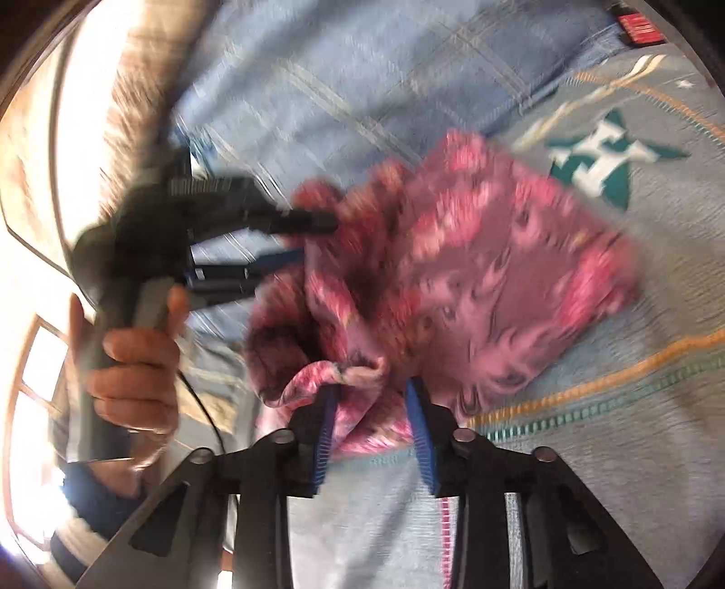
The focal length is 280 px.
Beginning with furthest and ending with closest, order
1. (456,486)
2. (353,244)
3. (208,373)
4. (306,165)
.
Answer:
1. (208,373)
2. (306,165)
3. (353,244)
4. (456,486)

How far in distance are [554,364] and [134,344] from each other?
209mm

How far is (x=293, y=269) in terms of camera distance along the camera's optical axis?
0.198 m

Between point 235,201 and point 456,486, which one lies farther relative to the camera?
point 235,201

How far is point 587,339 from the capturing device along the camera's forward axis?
0.096 meters

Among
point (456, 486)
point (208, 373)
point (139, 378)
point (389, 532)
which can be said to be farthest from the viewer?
point (208, 373)

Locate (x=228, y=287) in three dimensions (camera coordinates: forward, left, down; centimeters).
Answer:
(19.9, 10.8, -1.7)

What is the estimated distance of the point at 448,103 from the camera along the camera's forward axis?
8.74 inches

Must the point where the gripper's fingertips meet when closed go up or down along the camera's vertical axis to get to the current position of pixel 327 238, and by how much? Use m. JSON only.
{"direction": "up", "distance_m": 0.086}

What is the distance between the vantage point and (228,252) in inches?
18.58

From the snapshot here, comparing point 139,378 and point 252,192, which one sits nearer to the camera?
point 139,378

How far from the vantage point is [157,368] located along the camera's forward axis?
0.119m

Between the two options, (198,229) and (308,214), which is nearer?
(198,229)

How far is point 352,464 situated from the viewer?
184mm

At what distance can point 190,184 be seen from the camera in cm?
11.8

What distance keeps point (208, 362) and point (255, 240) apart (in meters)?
0.394

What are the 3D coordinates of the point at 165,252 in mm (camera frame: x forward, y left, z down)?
(123, 112, -31)

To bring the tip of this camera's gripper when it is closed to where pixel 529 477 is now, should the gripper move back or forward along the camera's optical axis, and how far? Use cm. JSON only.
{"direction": "back", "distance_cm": 7.0}

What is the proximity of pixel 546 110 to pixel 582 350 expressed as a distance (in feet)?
0.765

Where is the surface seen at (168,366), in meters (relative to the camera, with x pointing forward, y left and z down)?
(0.126, 0.111, 0.032)

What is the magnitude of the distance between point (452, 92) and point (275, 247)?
0.346 meters

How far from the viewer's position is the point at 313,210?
0.578 ft

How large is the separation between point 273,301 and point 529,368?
16.3cm

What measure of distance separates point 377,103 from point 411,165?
8.4 cm

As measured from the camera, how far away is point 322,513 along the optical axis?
184 millimetres

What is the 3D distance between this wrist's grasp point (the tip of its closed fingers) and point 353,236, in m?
0.117

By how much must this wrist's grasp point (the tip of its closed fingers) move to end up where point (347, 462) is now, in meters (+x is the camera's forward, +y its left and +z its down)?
(0.060, 0.016, 0.079)
